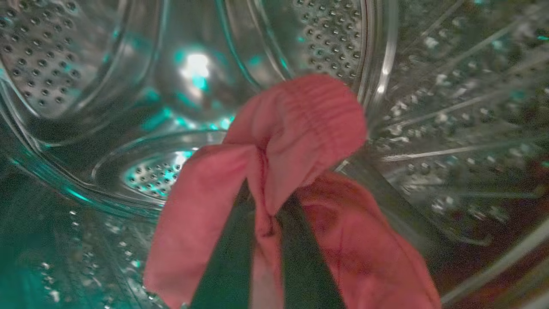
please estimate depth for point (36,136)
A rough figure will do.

Somewhere near 0.21 m.

